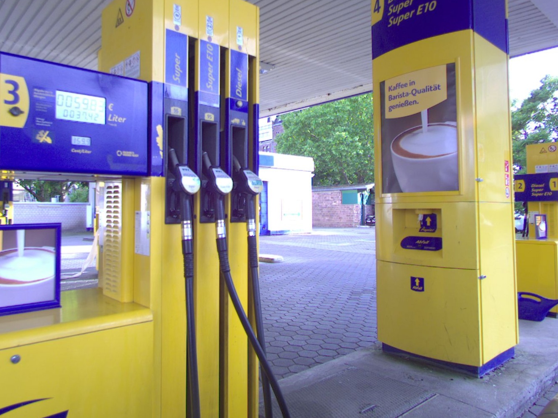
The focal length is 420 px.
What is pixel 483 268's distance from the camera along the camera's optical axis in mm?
11892

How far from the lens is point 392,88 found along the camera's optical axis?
380 centimetres

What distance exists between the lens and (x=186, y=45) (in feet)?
5.49

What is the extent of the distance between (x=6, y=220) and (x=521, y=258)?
8.30m

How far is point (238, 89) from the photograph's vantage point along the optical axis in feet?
6.19

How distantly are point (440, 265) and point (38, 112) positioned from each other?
1197 centimetres

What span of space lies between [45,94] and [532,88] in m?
29.1

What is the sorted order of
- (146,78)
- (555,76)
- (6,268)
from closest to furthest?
(146,78) → (6,268) → (555,76)

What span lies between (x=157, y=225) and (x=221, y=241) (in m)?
12.0

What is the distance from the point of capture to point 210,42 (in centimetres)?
154

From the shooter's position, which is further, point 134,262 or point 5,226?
point 134,262

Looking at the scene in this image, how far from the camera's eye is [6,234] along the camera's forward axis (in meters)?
7.28

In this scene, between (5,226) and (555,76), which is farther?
(555,76)

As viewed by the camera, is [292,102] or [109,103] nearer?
[109,103]

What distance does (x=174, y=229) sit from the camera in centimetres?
2044

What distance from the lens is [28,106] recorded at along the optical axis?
1168 millimetres

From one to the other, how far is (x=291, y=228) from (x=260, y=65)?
23.2 metres

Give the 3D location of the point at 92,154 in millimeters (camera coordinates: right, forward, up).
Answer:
(-563, 1204, 158)

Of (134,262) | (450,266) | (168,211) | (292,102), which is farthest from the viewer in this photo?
(168,211)

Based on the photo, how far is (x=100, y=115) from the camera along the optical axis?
1.25 meters

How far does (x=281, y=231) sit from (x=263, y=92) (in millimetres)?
22244

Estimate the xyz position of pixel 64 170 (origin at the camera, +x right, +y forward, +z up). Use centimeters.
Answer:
(-73, 134, 13)

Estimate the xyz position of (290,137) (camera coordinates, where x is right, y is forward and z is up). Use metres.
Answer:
(1.00, 40.38, 6.57)
